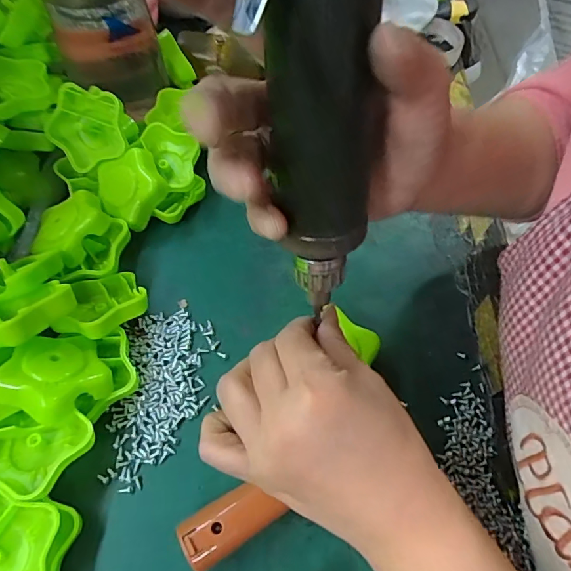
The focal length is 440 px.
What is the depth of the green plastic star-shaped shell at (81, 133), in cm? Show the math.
Endpoints: (78, 86), (78, 173)
Physical span ≈ 7.2 cm
Span in the image = 173 - 86 = 87 px
Distance = focal length * physical span / span in the image = 440 * 7.2 / 87 = 36.4 cm
